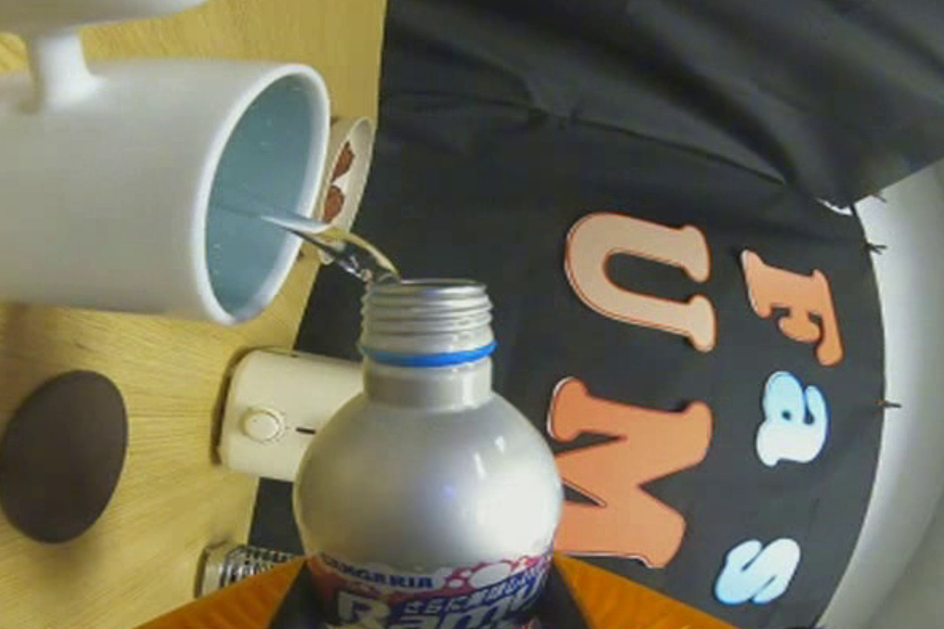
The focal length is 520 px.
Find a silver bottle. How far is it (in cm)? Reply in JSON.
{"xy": [425, 483], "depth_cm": 10.1}
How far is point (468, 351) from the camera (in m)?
0.10
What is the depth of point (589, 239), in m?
0.69
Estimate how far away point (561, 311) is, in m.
0.69
